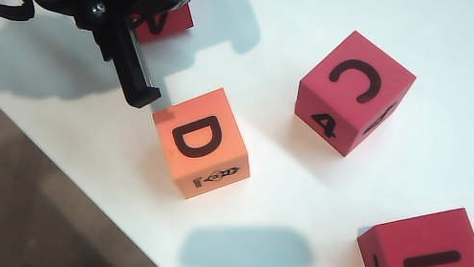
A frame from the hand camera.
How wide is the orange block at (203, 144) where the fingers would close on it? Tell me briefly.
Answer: Something like 4.9 centimeters.
